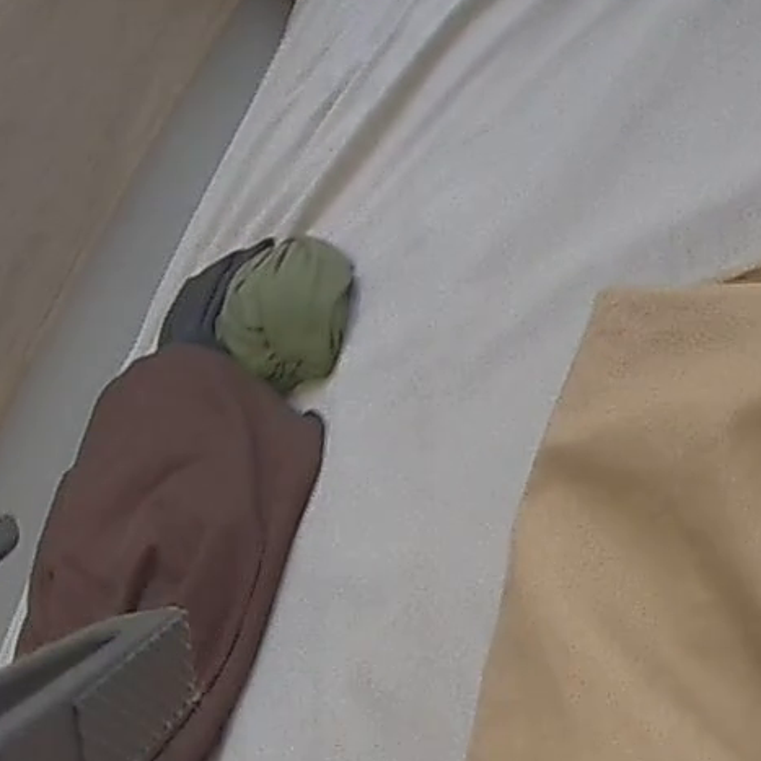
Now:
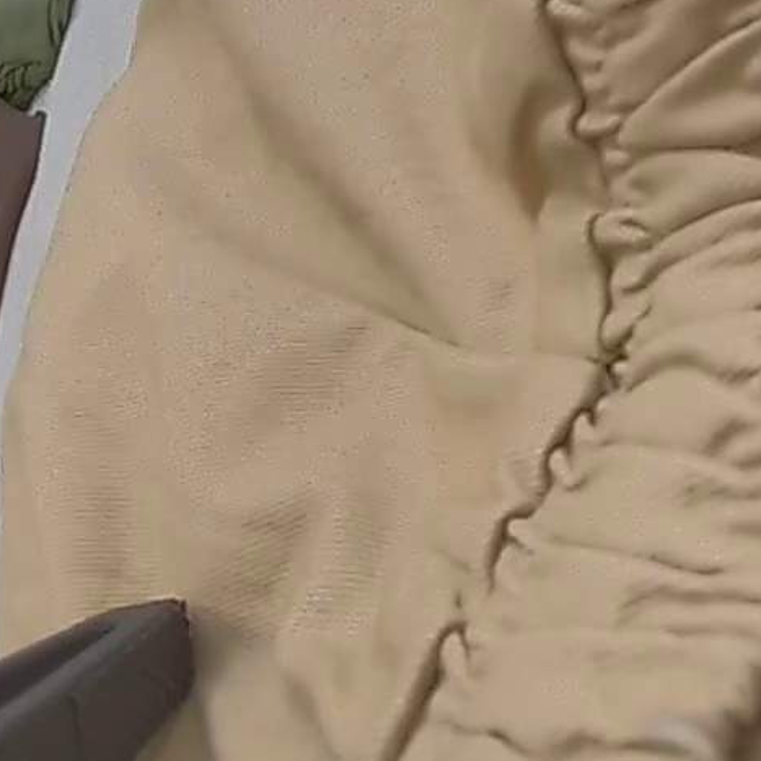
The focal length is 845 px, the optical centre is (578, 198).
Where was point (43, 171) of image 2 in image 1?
[330, 483]
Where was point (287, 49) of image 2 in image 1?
out of view
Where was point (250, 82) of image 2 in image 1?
out of view
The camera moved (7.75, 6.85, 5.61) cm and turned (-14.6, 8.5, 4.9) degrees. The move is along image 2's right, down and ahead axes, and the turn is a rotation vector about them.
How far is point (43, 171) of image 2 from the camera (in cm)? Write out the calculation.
Same point in image 1: (330, 483)
Lens distortion: too large to triangulate
Depth by eye ≈ 37.7 cm
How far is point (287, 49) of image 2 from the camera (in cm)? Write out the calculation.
Same point in image 1: out of view, so can't triangulate
Depth by eye ≈ 11.8 cm
